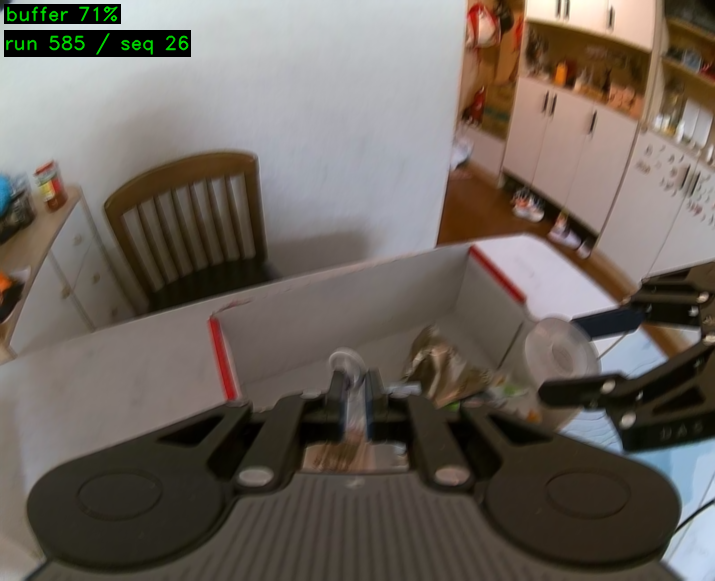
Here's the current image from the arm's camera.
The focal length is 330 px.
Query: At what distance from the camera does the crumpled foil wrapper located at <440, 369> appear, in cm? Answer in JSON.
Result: {"result_cm": 30.6}
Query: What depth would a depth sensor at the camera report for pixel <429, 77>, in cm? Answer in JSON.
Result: {"result_cm": 93.3}
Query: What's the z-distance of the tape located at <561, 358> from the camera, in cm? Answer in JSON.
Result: {"result_cm": 18.3}
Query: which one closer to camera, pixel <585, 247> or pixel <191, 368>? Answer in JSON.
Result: {"result": "pixel <191, 368>"}
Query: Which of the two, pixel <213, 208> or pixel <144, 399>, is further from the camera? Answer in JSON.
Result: {"result": "pixel <213, 208>"}
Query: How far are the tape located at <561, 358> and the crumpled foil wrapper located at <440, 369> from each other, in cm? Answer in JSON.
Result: {"result_cm": 13.6}
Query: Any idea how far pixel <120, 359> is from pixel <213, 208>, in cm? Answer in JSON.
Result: {"result_cm": 67.0}
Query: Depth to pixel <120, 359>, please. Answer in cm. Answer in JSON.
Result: {"result_cm": 35.3}
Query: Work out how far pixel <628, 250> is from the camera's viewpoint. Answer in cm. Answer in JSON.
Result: {"result_cm": 150.2}
